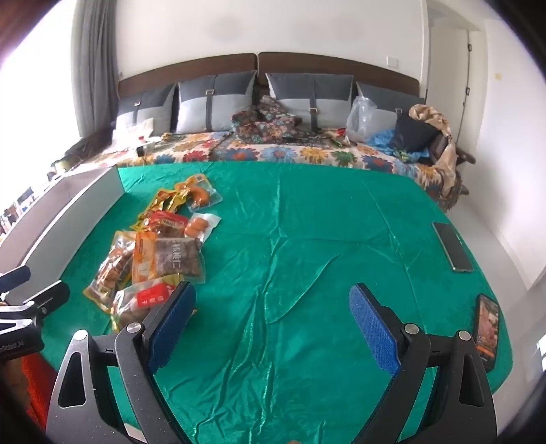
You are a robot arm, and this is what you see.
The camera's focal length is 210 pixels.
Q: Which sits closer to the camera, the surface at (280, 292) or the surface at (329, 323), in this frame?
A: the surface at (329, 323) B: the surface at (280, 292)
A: A: the surface at (329, 323)
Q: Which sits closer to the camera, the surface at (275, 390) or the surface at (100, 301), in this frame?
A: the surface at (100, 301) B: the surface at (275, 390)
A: B: the surface at (275, 390)
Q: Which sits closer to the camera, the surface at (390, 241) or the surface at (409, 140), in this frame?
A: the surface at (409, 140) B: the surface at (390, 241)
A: B: the surface at (390, 241)
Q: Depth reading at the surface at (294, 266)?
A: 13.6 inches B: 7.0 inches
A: A: 13.6 inches
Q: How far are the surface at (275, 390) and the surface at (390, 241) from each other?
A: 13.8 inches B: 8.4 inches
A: A: 13.8 inches
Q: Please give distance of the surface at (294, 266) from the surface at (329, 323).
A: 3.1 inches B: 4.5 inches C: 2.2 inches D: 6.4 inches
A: B: 4.5 inches
